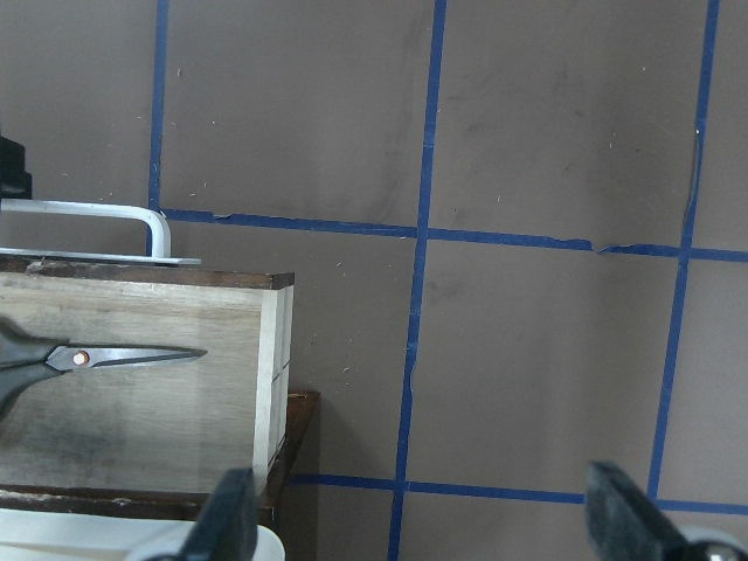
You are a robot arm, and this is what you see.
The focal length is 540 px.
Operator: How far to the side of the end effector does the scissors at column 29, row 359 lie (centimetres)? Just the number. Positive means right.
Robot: -23.1
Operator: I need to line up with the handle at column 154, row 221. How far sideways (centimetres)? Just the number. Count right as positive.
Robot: -17.1
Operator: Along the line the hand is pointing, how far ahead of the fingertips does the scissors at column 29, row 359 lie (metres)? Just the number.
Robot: 0.176
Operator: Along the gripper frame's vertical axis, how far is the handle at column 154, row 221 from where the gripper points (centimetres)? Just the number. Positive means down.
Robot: -7.7
